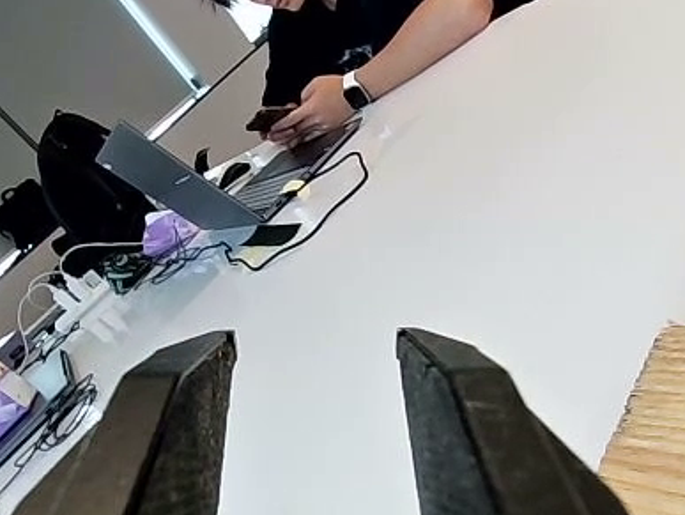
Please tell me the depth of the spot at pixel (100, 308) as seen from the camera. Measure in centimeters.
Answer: 115.1 cm
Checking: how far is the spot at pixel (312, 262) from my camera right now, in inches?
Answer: 21.7 in
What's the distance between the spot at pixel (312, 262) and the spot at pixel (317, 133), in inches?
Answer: 19.5 in
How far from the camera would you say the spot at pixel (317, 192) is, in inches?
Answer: 29.1 in
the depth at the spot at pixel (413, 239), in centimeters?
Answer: 44.2 cm
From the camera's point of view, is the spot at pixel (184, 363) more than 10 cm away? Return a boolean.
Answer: False
